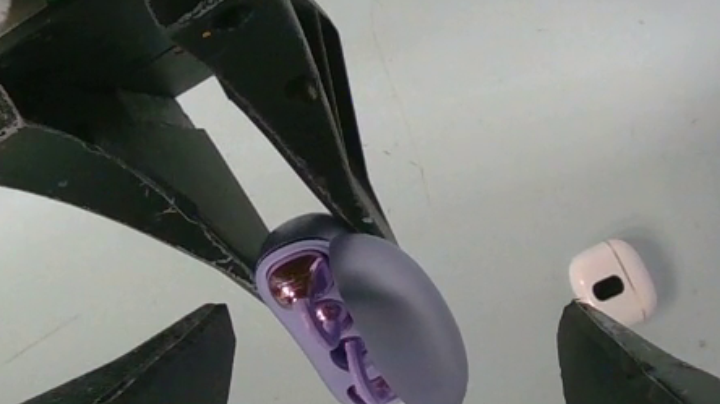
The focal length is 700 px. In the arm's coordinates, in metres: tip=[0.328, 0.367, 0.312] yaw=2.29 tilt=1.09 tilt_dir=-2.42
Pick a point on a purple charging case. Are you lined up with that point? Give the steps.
Purple charging case: pixel (351, 297)
Spot straight below the gripper: (396, 324)
Gap right in the picture ~ -0.012 m
Gap up in the picture ~ 0.006 m
Picture right, in the arm's axes = (cos(yaw), sin(yaw)) = (cos(2.29), sin(2.29)) = (-0.659, 0.752)
Picture up, in the arm's axes = (-sin(yaw), cos(yaw)) = (-0.752, -0.659)
Move = gap right * picture right + gap up * picture up = -0.012 * (-0.659, 0.752) + 0.006 * (-0.752, -0.659) = (0.003, -0.013) m
New position = tip + move = (0.328, 0.367) + (0.003, -0.013) = (0.331, 0.354) m
Length of the move = sqrt(0.003**2 + (-0.013)**2) = 0.013 m
Lined up (within 0.02 m)? 0.013 < 0.02, so yes
